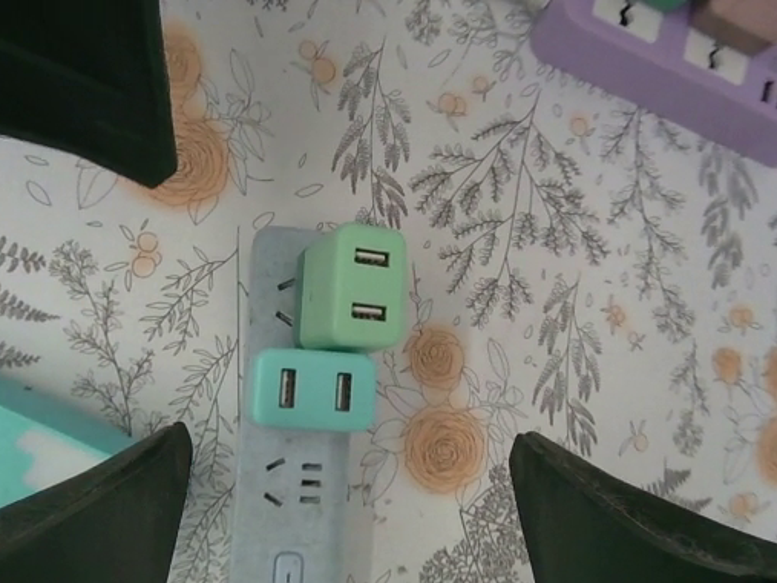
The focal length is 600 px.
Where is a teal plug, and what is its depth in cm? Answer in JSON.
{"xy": [304, 390], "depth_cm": 19.2}
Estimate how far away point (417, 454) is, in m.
0.275
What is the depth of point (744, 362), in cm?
31.7
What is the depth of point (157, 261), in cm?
25.4
